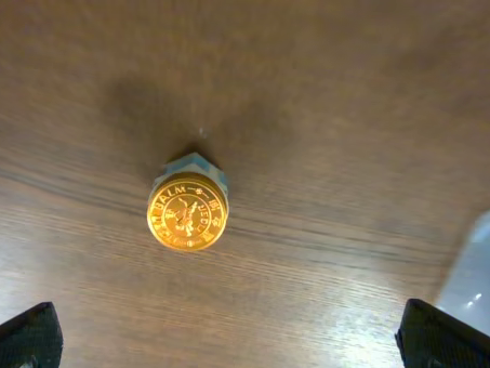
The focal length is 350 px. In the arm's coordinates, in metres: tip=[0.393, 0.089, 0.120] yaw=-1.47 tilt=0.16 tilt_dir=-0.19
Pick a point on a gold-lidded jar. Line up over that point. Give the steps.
Gold-lidded jar: at (187, 199)
Where the gripper would land: (224, 213)
Error right in the picture ≈ -0.017 m
Error up in the picture ≈ 0.008 m
Picture right, in the arm's axes = (cos(yaw), sin(yaw)) = (cos(-1.47), sin(-1.47)) = (0.101, -0.995)
Picture up, in the arm's axes = (-sin(yaw), cos(yaw)) = (0.995, 0.101)
Move = error right × picture right + error up × picture up = -0.017 × (0.101, -0.995) + 0.008 × (0.995, 0.101) = (0.006, 0.018) m
New position = tip + move = (0.393, 0.089) + (0.006, 0.018) = (0.399, 0.107) m
Length of the move = √(0.006² + 0.018²) = 0.019 m
Lined up to begin with (within 0.02 m)? 0.019 < 0.02, so yes
